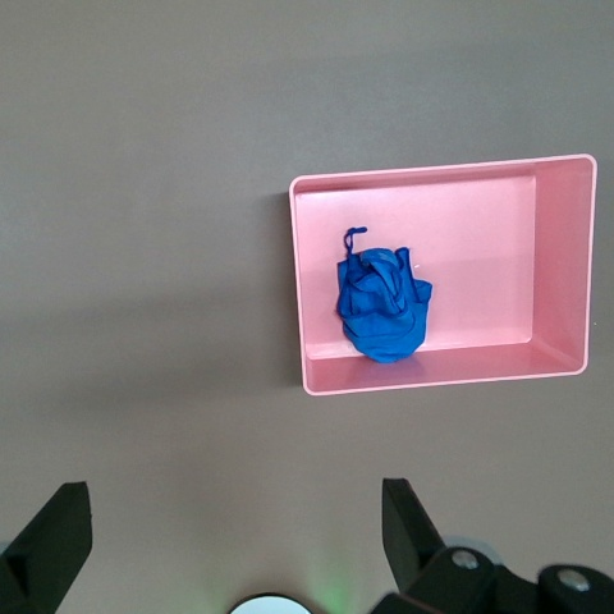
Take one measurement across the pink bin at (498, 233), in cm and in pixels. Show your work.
Actual size ≈ 33.2 cm
Edge pixels: (297, 286), (590, 264)
Size in pixels = √((590 − 297)² + (286 − 264)²) = 294 px
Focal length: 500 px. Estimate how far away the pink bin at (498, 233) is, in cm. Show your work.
Distance = focal length × actual size ÷ size in pixels = 500 × 33.2 ÷ 294 = 56.5 cm
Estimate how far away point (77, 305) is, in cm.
63.5
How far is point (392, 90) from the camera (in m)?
0.581
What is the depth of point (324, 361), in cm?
64.4
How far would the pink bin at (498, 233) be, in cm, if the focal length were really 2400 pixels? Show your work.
Distance = focal length × actual size ÷ size in pixels = 2400 × 33.2 ÷ 294 = 271.0 cm
